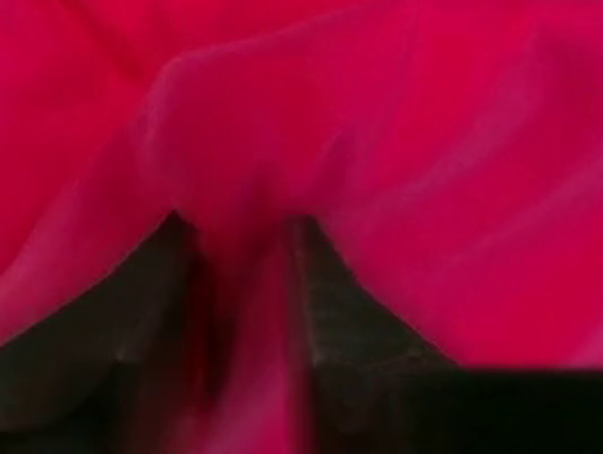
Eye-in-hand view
camera depth of the spot at (586, 30) (centimeters):
21.2
farther target (the spot at (233, 333), the spot at (75, 358)):
spot at (233, 333)
camera depth of the spot at (30, 188) (centimeters):
24.6
range to the spot at (41, 32) (centimeters):
24.4
distance from camera to the spot at (163, 25) (centimeters):
24.9
